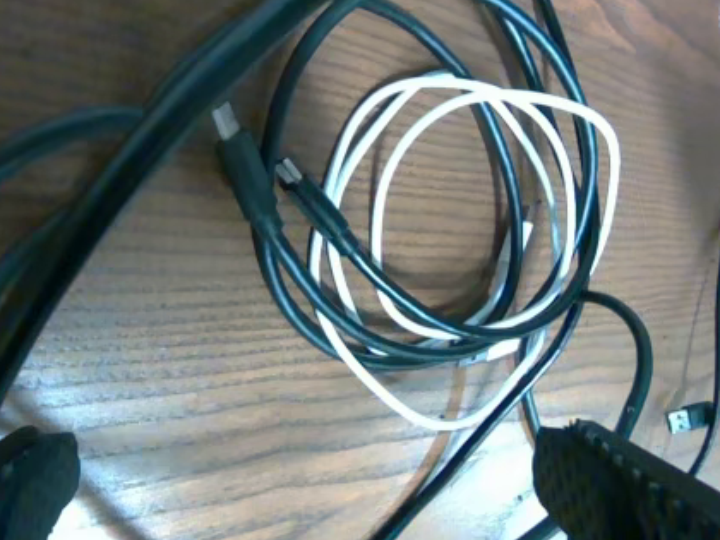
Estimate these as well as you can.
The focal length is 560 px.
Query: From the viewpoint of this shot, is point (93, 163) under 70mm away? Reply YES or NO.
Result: NO
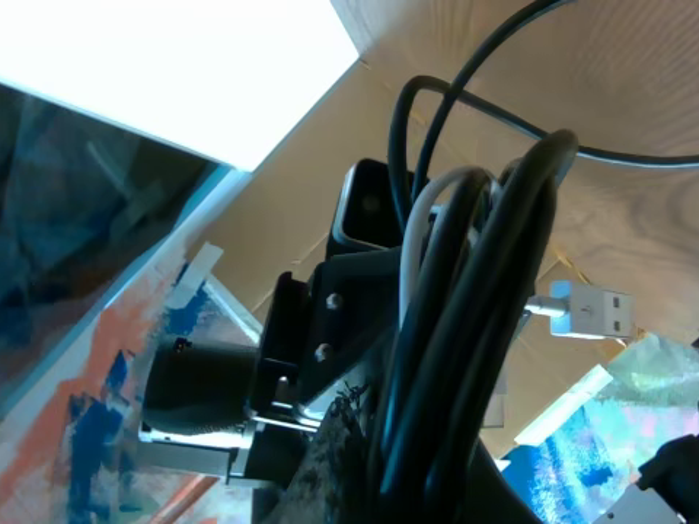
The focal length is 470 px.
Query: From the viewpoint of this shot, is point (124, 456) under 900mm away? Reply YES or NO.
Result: NO
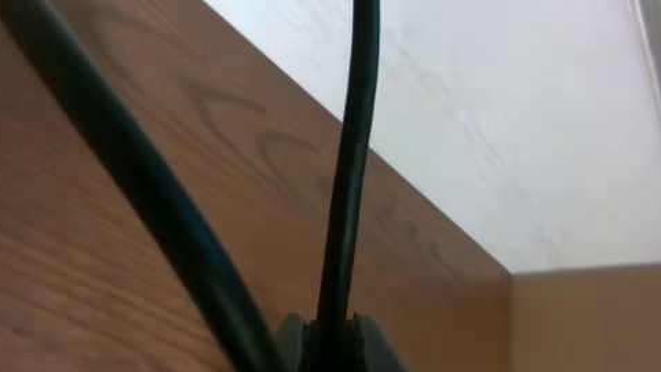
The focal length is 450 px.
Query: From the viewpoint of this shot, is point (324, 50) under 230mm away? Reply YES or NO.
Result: NO
